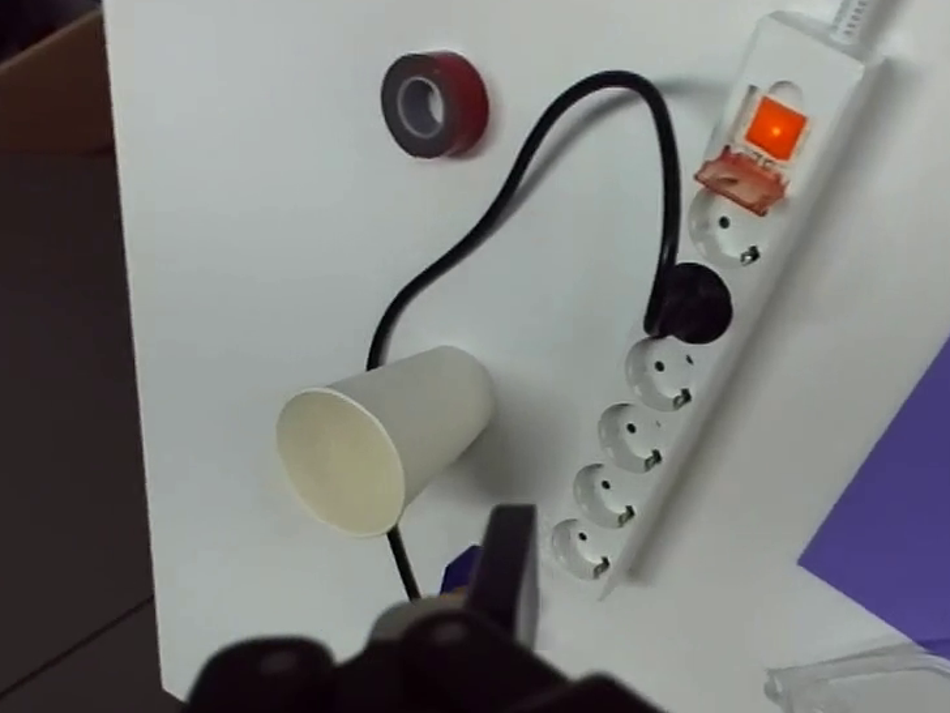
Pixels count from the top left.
Range to the white cylinder at pixel x=380, y=428? Reply in plain English.
Approximately 48.8cm.

teleop here, will the white cylinder at pixel x=380, y=428 fit between the pads at 20cm open? Return a boolean.
True

How long is the white cylinder at pixel x=380, y=428? Reply in plain English.
It comes to about 12.0cm.

How far back from the lens is the power strip? Reply in plain English.
It's about 38.8cm away.

dist the white cylinder at pixel x=380, y=428 to the power strip at pixel x=808, y=73? Reply in plain English.
Approximately 26.5cm.

